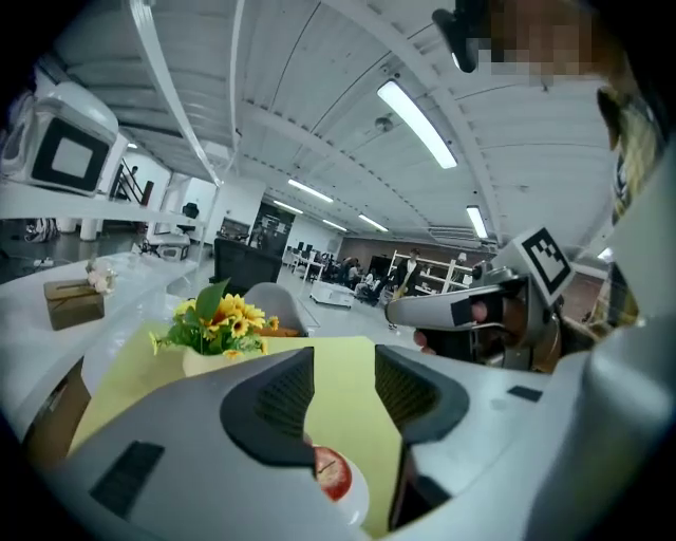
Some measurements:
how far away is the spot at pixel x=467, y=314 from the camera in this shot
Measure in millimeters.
Around 110 mm.

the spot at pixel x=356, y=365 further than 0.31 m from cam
Yes.

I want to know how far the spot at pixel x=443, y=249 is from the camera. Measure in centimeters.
Around 432.4 cm.

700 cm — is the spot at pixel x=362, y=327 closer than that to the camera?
Yes.

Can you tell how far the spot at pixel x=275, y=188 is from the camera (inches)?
Around 200.8 in.

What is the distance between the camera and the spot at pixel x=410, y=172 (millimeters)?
Around 2412 mm.

